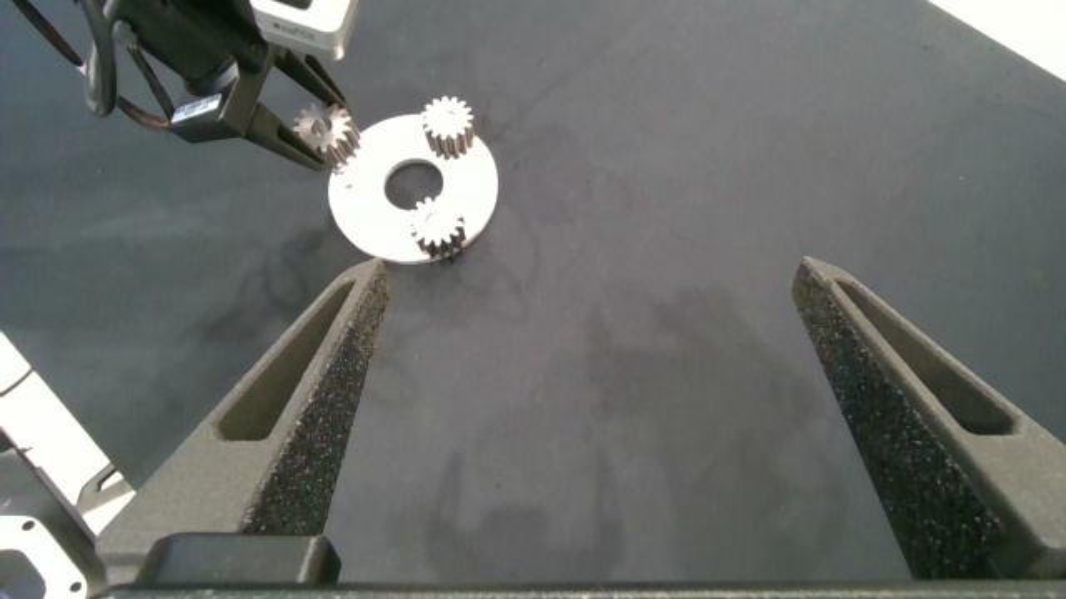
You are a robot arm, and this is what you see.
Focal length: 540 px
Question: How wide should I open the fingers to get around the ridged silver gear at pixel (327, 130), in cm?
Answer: 4.3 cm

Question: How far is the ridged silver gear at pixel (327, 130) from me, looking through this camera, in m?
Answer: It's about 0.382 m away.

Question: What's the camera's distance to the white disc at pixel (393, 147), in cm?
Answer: Looks like 45.6 cm.

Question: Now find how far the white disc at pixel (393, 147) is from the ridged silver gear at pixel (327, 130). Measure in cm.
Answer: About 7.9 cm, straight-line.

